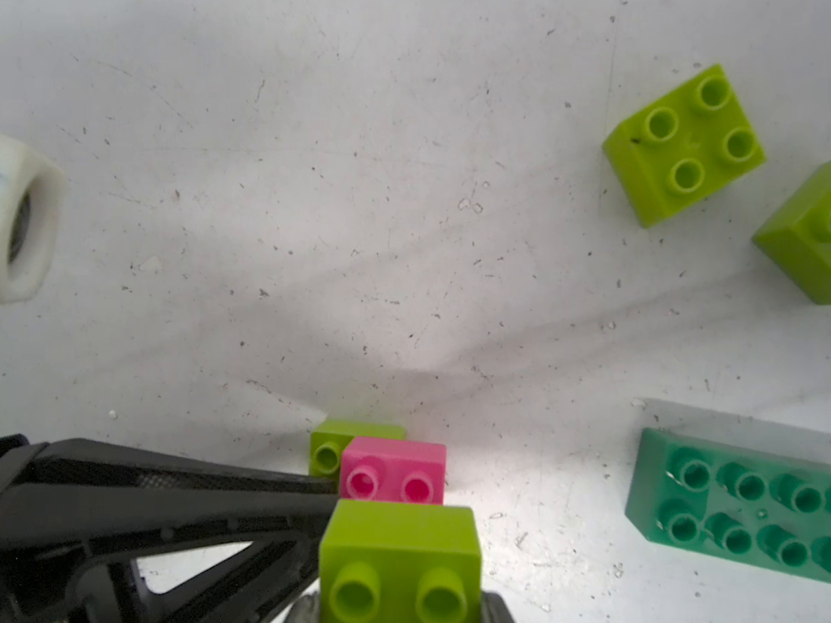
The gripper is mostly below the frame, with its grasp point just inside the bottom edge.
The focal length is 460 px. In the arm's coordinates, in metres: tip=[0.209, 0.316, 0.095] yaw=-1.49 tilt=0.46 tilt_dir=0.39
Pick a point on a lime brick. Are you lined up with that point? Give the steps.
Lime brick: pixel (398, 552)
Where the gripper would land: (407, 619)
Error right in the picture ≈ -0.001 m
Error up in the picture ≈ 0.015 m
Picture right, in the arm's axes = (cos(yaw), sin(yaw)) = (cos(-1.49), sin(-1.49)) = (0.081, -0.997)
Picture up, in the arm's axes = (-sin(yaw), cos(yaw)) = (0.997, 0.081)
Move = error right * picture right + error up * picture up = -0.001 * (0.081, -0.997) + 0.015 * (0.997, 0.081) = (0.015, 0.002) m
Target = tip + move = (0.209, 0.316) + (0.015, 0.002) = (0.224, 0.318) m
Distance to move = sqrt(0.015^2 + 0.002^2) = 0.015 m
Lined up (within 0.02 m)? 0.015 < 0.02, so yes
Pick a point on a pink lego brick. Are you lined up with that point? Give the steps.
Pink lego brick: pixel (388, 469)
Where the gripper would land: (407, 619)
Error right in the picture ≈ -0.012 m
Error up in the picture ≈ 0.018 m
Picture right, in the arm's axes = (cos(yaw), sin(yaw)) = (cos(-1.49), sin(-1.49)) = (0.081, -0.997)
Picture up, in the arm's axes = (-sin(yaw), cos(yaw)) = (0.997, 0.081)
Move = error right * picture right + error up * picture up = -0.012 * (0.081, -0.997) + 0.018 * (0.997, 0.081) = (0.017, 0.013) m
Target = tip + move = (0.209, 0.316) + (0.017, 0.013) = (0.226, 0.329) m
Distance to move = sqrt(0.017^2 + 0.013^2) = 0.021 m
Lined up (within 0.02 m)? 0.021 >= 0.02, so no
